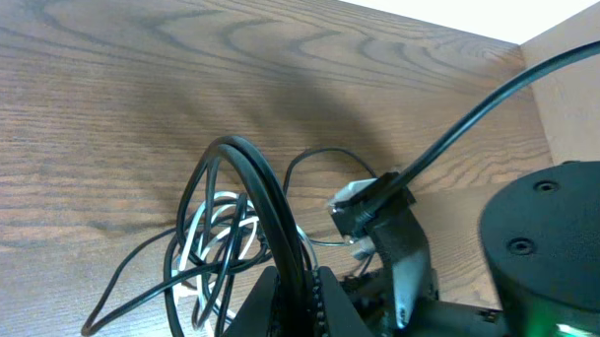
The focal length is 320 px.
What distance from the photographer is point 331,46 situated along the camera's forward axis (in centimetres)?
52.2

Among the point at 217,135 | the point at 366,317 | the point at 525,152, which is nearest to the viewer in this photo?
the point at 366,317

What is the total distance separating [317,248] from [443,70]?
18.41 inches

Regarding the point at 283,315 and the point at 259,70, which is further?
the point at 259,70

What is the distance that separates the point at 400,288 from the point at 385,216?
0.037m

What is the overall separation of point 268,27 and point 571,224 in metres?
0.461

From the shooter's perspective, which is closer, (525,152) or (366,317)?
(366,317)

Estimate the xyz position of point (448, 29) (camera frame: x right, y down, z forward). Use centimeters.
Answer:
(32.5, -30.5, 69.8)

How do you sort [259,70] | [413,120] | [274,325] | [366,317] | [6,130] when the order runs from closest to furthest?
[274,325]
[366,317]
[6,130]
[259,70]
[413,120]

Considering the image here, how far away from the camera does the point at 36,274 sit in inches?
11.35

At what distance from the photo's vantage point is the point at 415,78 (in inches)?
23.85

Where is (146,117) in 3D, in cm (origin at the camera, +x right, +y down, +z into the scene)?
(-17.5, -5.8, 36.3)

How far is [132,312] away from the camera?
1.036 feet

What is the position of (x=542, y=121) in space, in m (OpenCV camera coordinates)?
(0.610, -0.118, 0.801)

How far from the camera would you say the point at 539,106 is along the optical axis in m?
0.805

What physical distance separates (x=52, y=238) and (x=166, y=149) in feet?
0.452

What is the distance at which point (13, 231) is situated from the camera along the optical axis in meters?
0.287

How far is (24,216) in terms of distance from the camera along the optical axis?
11.53 inches

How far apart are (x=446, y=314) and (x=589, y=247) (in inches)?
3.57

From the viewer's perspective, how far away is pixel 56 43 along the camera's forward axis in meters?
0.337

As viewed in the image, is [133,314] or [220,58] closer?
[133,314]

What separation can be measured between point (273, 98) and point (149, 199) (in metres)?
0.210

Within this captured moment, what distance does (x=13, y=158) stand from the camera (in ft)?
0.980
